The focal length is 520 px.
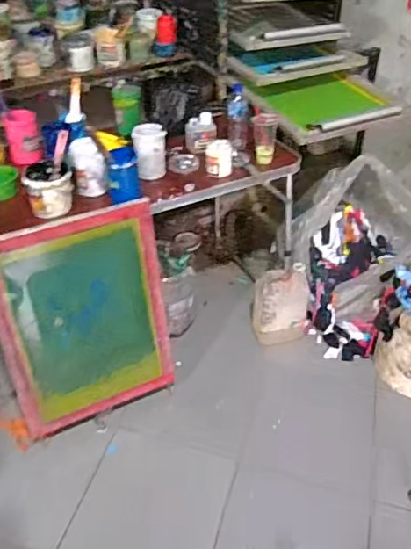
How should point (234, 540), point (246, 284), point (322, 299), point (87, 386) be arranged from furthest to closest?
point (246, 284)
point (322, 299)
point (87, 386)
point (234, 540)

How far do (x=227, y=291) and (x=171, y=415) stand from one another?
66.5 centimetres

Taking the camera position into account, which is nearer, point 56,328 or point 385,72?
point 56,328

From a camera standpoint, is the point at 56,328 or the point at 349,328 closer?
the point at 56,328

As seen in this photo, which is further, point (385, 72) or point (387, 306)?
point (385, 72)

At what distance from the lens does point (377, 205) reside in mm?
1972

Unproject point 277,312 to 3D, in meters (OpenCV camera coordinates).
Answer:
(0.257, 0.126, 1.865)

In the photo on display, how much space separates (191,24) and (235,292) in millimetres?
1159

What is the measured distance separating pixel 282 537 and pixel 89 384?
2.282 feet

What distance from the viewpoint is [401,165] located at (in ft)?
7.85

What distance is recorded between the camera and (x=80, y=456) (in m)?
1.68

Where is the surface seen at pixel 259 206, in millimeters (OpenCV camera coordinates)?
(270, -344, 2571)

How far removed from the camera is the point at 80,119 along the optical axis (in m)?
1.76

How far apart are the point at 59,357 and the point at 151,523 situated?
0.52 meters

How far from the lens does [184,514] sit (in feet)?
5.11

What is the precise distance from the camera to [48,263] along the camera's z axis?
1440 mm

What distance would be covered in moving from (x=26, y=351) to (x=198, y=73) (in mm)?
1372

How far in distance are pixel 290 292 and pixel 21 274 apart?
2.984 ft

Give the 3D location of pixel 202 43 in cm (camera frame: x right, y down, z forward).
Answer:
(-1.4, -98.6, 211.4)

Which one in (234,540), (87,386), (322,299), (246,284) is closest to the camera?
(234,540)

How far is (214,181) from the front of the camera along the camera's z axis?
5.210 feet

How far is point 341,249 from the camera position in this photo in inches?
75.78

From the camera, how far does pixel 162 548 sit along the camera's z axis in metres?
1.48
